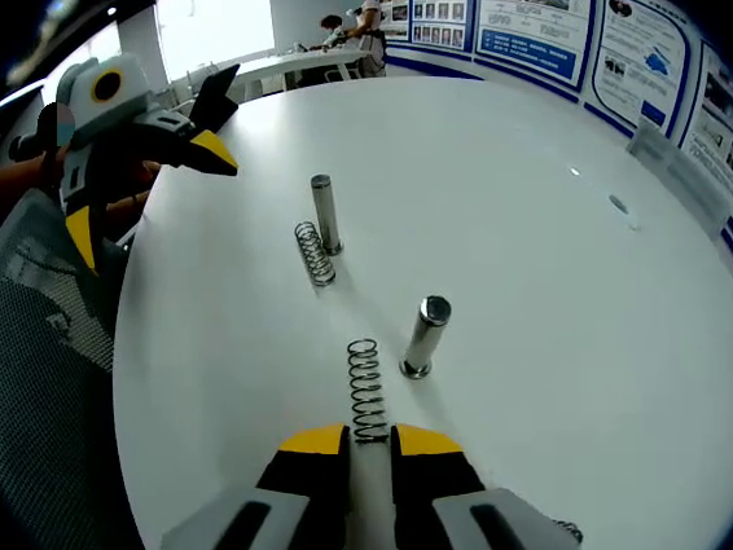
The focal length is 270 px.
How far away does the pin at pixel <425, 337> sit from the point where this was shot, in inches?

3.9

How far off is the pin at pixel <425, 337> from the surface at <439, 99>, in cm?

55.2

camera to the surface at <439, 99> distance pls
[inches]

18.4

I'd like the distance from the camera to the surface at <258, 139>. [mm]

347

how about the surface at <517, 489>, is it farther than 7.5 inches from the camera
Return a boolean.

false

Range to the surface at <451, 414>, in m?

0.120

